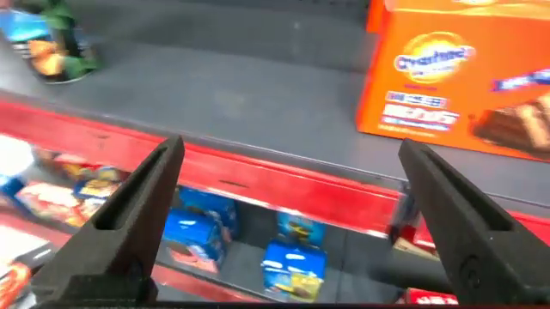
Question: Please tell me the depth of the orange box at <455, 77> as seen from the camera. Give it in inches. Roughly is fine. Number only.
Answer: 7

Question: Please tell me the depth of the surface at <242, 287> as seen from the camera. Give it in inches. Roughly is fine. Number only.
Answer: 22

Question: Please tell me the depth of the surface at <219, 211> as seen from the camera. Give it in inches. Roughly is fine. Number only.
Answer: 22

